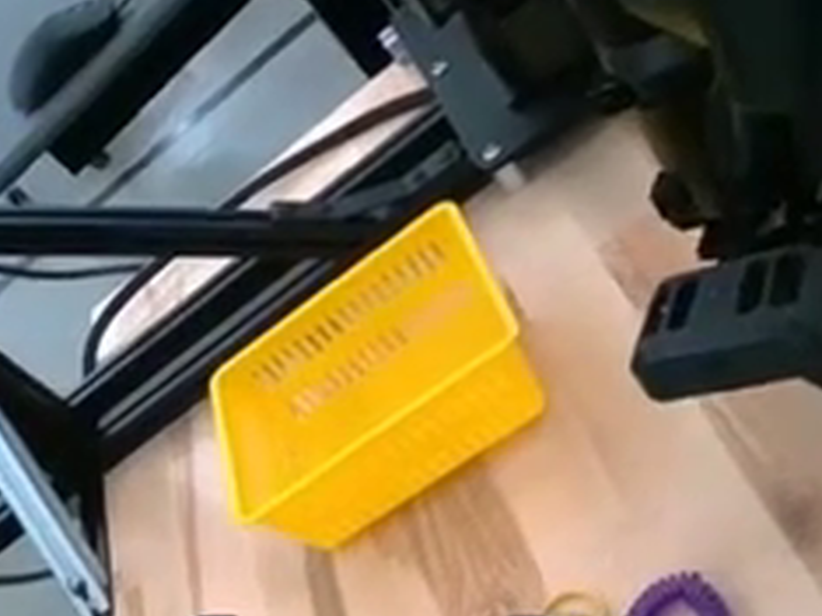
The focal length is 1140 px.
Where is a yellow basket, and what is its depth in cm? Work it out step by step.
Pixel: (344, 397)
Endpoints: (229, 478), (505, 299)
Apparent span = √((505 − 229)² + (478 − 299)²) = 329 px
Actual span ≈ 15.9 cm
Depth = focal length × actual span / apparent span = 1140 × 15.9 / 329 = 55.1 cm
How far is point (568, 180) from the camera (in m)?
0.582
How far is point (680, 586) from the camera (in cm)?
41.7
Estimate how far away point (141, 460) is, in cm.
70.5
